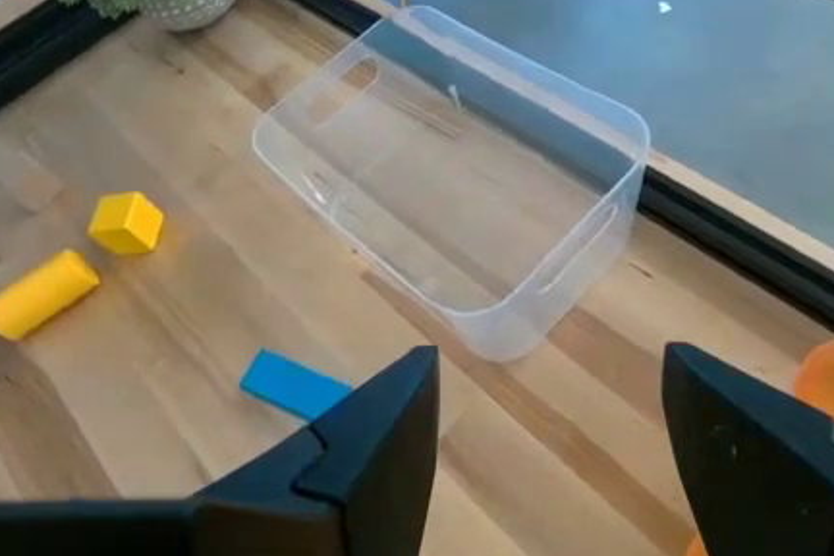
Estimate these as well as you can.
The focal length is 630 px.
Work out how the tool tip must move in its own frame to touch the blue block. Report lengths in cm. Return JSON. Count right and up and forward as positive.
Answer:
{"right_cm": -12.9, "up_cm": -13.0, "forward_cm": 20.4}
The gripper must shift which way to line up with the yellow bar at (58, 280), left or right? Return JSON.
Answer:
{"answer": "left"}
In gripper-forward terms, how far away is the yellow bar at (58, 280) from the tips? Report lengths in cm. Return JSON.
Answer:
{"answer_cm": 27.8}
